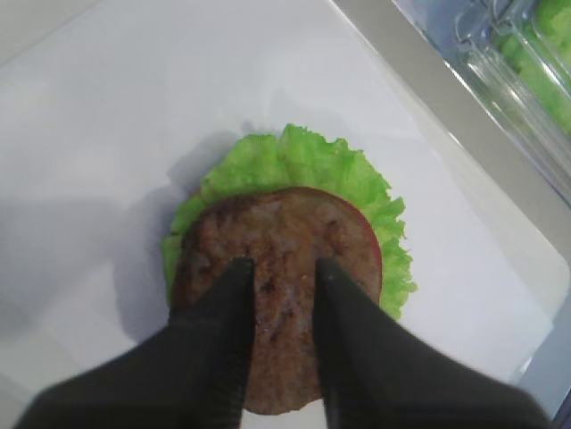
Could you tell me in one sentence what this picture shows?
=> A dark gripper reaches over a brown patty resting on a green lettuce leaf on a white surface, with a clear container holding something green in the upper right corner.
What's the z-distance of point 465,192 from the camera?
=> 25.3 cm
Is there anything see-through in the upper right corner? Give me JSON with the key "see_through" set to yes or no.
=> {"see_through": "yes"}
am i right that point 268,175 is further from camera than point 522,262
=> no
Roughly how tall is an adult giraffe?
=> About 4.5 to 5.5 metres
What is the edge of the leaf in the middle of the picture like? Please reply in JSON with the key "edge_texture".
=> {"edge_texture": "ruffled and frilly"}
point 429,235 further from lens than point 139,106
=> yes
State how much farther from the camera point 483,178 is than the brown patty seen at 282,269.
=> 9.5 cm
